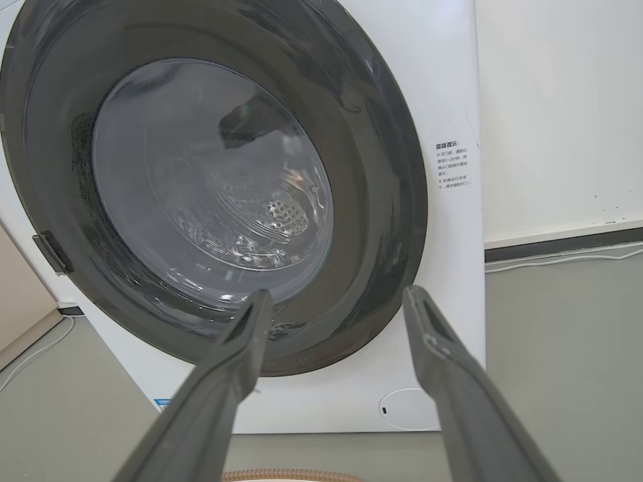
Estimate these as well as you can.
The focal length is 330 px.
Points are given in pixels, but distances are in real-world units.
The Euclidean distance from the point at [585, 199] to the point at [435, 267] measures 678 mm.
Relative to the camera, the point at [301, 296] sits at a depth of 403 mm.
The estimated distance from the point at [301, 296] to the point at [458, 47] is 299 mm.
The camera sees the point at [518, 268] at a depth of 874 mm.
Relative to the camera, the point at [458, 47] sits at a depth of 283 mm.
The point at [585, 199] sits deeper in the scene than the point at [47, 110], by 422 mm.
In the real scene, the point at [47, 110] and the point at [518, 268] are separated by 1007 mm, point to point.
